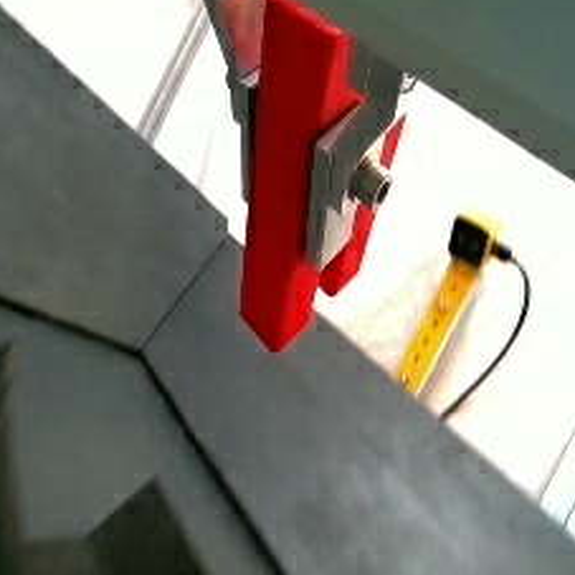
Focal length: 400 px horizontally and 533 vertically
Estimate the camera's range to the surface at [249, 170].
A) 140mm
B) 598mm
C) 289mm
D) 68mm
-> A
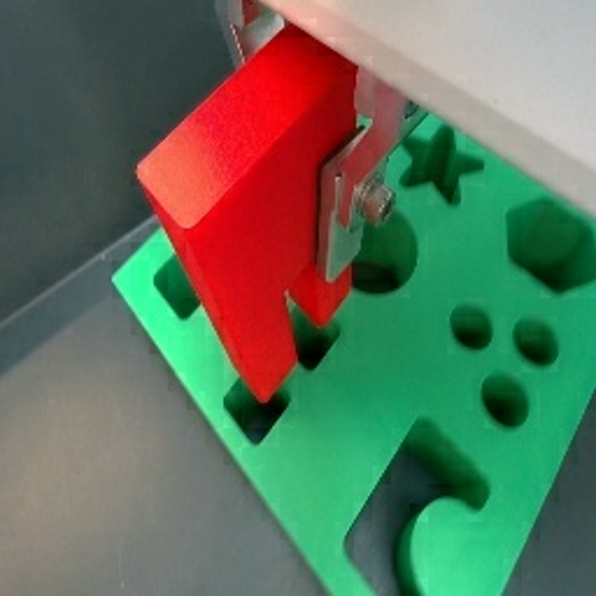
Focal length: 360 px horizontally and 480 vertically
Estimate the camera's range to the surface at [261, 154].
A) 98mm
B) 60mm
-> A
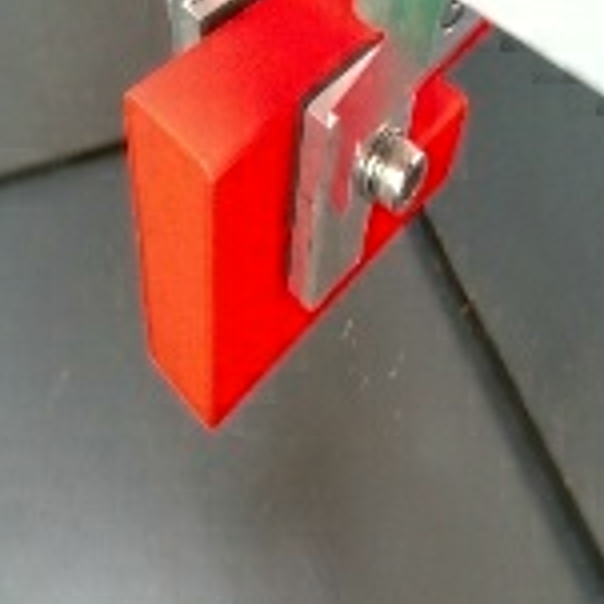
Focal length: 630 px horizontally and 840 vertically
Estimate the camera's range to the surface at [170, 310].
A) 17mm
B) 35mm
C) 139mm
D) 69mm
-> C
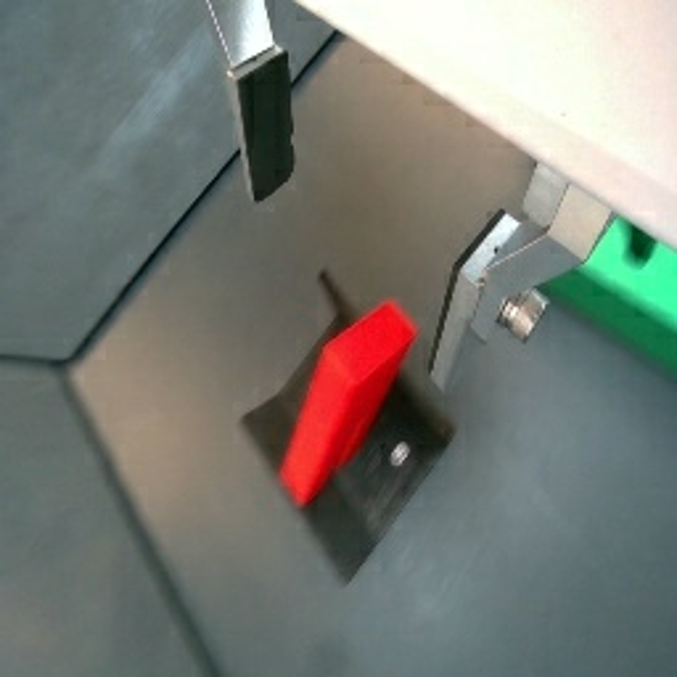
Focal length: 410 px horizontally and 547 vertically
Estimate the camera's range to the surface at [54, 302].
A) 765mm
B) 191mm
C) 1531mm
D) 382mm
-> D
